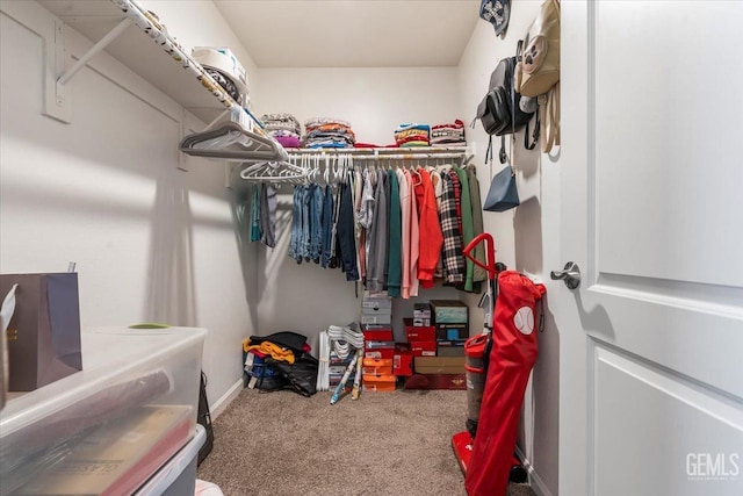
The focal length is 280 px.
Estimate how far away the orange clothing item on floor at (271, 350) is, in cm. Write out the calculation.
Edge pixels: (242, 344), (295, 356)
Physical span ~ 41.4 cm
Apparent span = sqrt((295 - 242)**2 + (356 - 344)**2) = 54 px
Distance from the camera = focal length * physical span / apparent span = 280 * 41.4 / 54 = 214.7 cm
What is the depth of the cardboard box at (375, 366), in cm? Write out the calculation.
Edge pixels: (362, 366), (392, 368)
Physical span ~ 23.5 cm
Apparent span = sqrt((392 - 362)**2 + (368 - 366)**2) = 30 px
Distance from the camera = focal length * physical span / apparent span = 280 * 23.5 / 30 = 219.3 cm
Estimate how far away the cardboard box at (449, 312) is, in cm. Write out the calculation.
Edge pixels: (432, 312), (468, 312)
Physical span ~ 27.3 cm
Apparent span = 468 - 432 = 36 px
Distance from the camera = focal length * physical span / apparent span = 280 * 27.3 / 36 = 212.3 cm
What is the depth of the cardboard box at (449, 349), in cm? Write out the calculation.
Edge pixels: (436, 348), (463, 348)
Physical span ~ 20.6 cm
Apparent span = 463 - 436 = 27 px
Distance from the camera = focal length * physical span / apparent span = 280 * 20.6 / 27 = 213.6 cm
